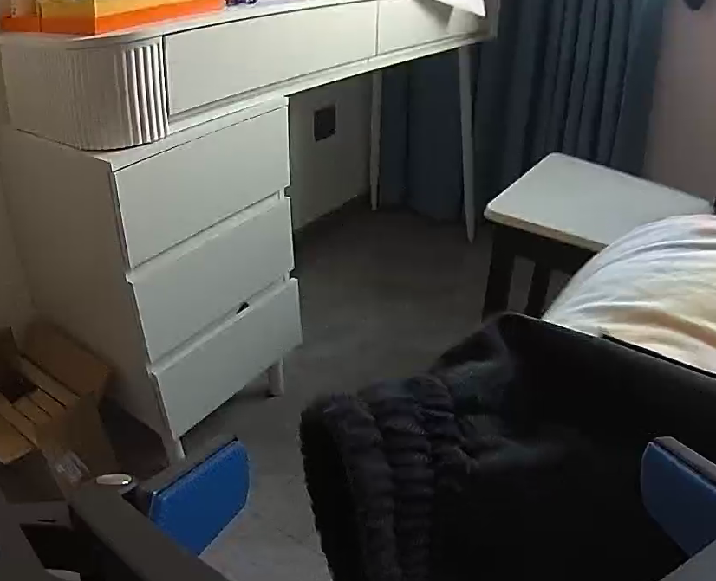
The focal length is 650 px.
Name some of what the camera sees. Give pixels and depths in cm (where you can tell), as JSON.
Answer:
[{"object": "black pants", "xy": [527, 465]}, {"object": "white dresser", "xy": [198, 204], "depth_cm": 99.4}]

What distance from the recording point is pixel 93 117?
84.4 centimetres

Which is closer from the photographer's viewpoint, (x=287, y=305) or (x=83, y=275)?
(x=83, y=275)

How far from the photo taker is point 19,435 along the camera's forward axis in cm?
97.8

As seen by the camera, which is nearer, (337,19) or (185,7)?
(185,7)

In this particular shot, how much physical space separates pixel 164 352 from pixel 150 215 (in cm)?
23.7

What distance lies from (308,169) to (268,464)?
919 millimetres

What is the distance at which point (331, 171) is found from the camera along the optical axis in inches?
75.55

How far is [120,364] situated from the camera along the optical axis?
1.08 meters

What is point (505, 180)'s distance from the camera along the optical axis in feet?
6.12

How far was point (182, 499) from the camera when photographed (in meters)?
0.11

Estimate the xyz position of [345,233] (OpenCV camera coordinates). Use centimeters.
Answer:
(-4.0, -17.7, 200.9)

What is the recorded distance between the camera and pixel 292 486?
115.8cm

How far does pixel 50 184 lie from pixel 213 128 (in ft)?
0.95

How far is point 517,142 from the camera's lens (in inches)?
71.43

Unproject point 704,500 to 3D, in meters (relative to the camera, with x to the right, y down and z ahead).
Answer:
(0.063, 0.039, 0.102)

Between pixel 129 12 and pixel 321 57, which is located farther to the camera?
pixel 321 57

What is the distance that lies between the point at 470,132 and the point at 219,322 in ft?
3.38
